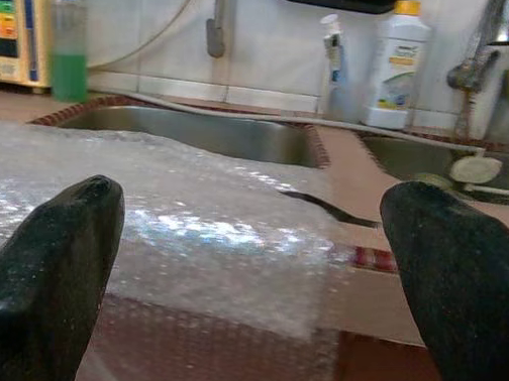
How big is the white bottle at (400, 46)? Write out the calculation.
True size ~ 22.0 cm
Opposite edges: (378, 126), (413, 1)
Apparent size = sqrt((413 - 378)**2 + (126 - 1)**2) = 130 px
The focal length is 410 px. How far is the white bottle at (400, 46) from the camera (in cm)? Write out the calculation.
Depth = focal length * true size / apparent size = 410 * 22.0 / 130 = 69.4 cm
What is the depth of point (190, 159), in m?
0.41
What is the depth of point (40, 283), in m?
0.06
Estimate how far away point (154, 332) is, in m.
0.33
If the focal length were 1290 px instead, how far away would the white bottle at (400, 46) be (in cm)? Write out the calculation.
Depth = focal length * true size / apparent size = 1290 * 22.0 / 130 = 218.3 cm
